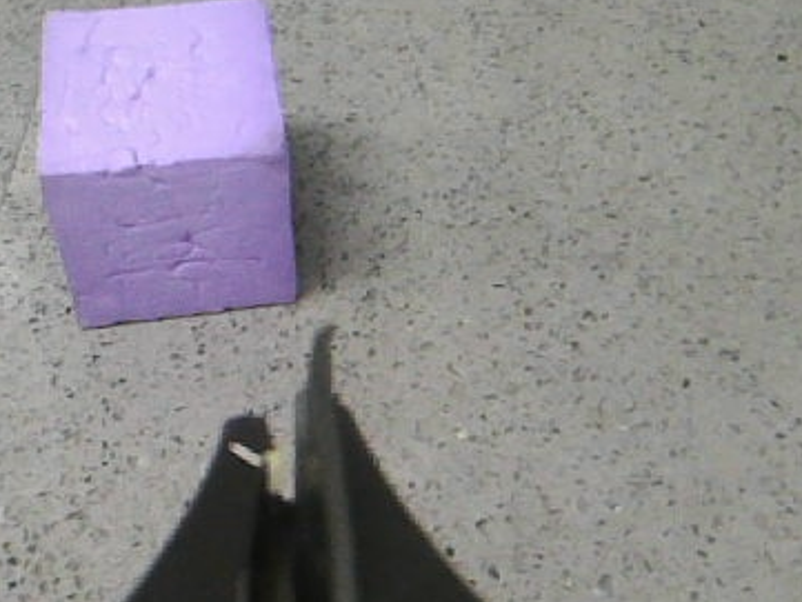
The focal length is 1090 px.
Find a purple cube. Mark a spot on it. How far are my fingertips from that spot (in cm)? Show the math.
Where the fingertips would meet: pixel (298, 496), depth ~ 11.7 cm
Purple cube: pixel (167, 194), depth ~ 25.8 cm
Forward = object depth - fingertip depth = 25.8 - 11.7 = 14.1 cm
Right of the fingertips ~ -2.7 cm
Down from the fingertips ~ -3.2 cm
Total distance = sqrt(forward**2 + right**2 + down**2) = sqrt(14.1**2 + (-2.7)**2 + (-3.2)**2) = 14.7 cm
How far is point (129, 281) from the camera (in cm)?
27.9
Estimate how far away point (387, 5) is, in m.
0.38
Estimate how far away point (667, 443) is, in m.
0.26
